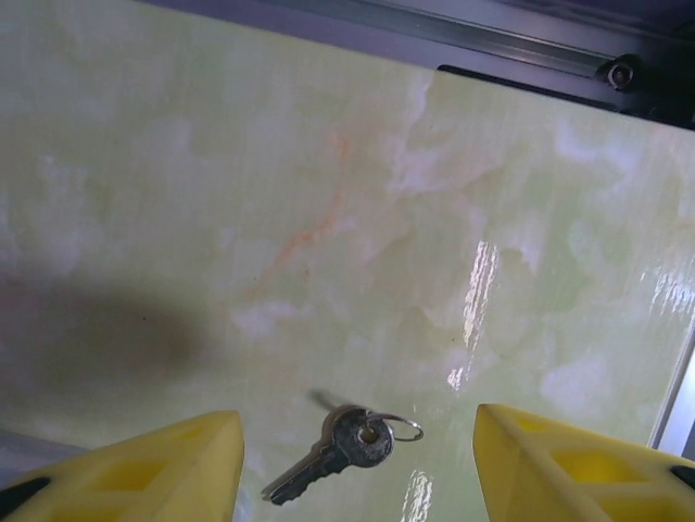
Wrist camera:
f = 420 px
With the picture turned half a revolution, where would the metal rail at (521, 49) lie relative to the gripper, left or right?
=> Left
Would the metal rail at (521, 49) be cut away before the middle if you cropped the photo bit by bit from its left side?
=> No
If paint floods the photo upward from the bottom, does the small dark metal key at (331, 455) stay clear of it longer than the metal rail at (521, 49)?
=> No
